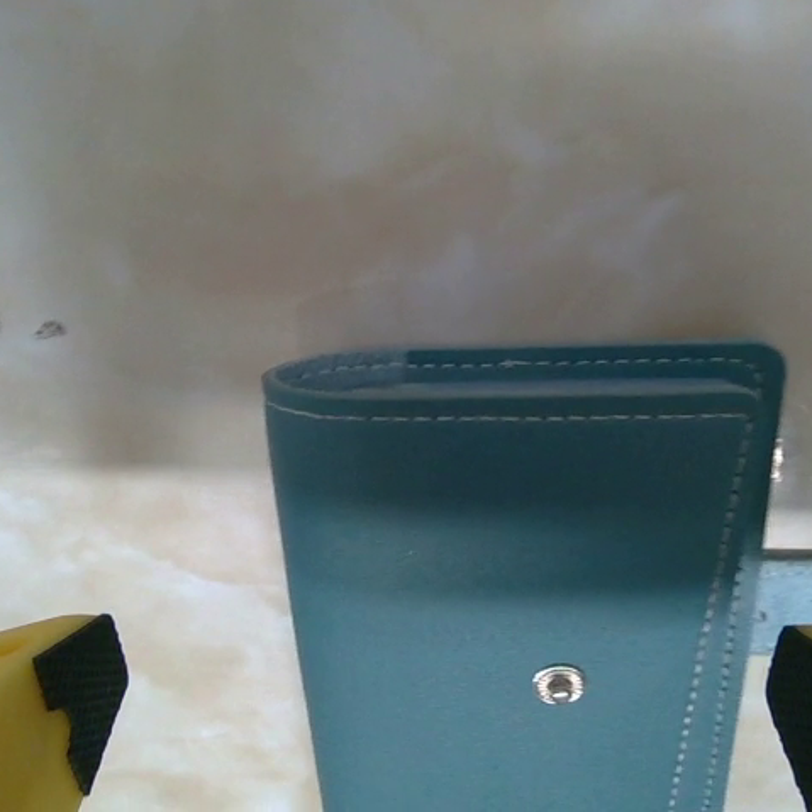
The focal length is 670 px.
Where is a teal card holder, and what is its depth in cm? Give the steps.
Position in the image: (524, 528)
Opposite edges: (289, 578), (755, 578)
Size in the image = 755 − 289 = 466 px
Physical size ≈ 7.5 cm
Distance from the camera = focal length × physical size / size in the image = 670 × 7.5 / 466 = 10.8 cm
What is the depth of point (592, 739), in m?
0.12
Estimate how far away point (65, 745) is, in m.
0.08
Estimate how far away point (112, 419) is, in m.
0.12
